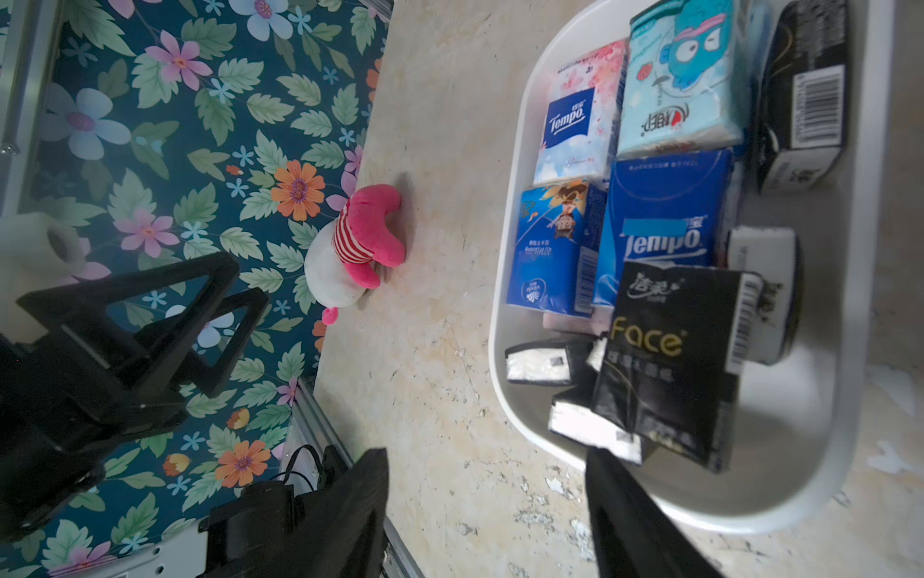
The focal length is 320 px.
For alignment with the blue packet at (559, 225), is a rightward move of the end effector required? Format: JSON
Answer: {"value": true}
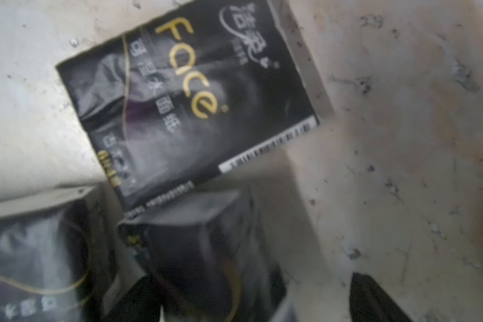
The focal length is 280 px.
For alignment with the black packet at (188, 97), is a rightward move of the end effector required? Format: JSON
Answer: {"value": false}
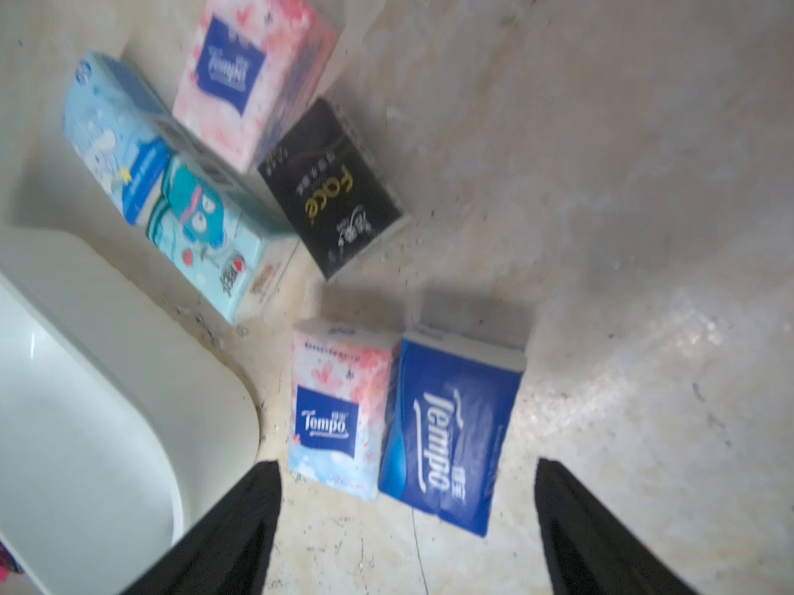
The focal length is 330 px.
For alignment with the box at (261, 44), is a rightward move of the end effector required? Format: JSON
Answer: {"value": false}
